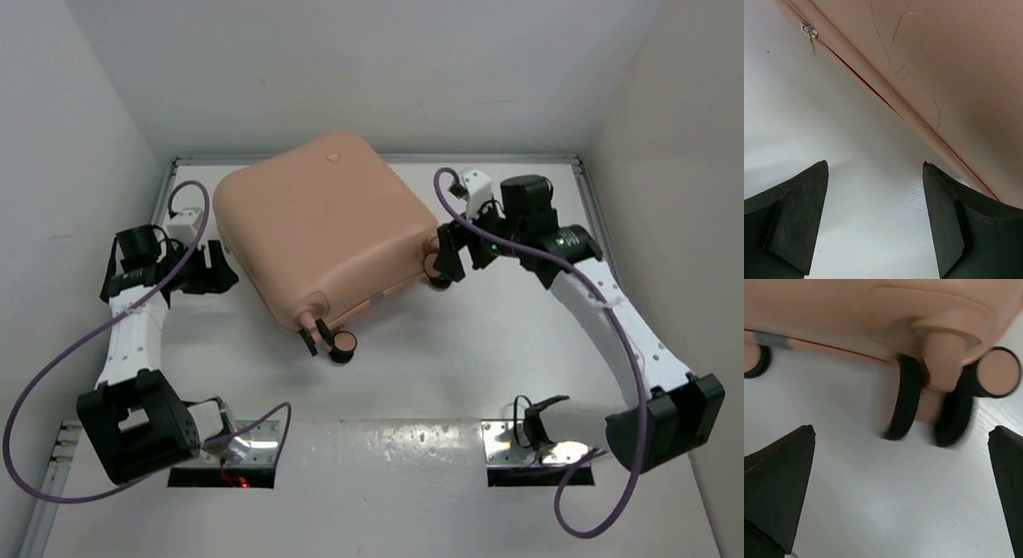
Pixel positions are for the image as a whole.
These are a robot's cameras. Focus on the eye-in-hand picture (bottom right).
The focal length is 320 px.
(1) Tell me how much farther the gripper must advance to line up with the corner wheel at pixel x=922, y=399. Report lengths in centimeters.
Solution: 4.0 cm from the fingertips.
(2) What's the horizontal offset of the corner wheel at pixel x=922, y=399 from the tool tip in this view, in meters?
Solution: My estimate is 0.012 m right.
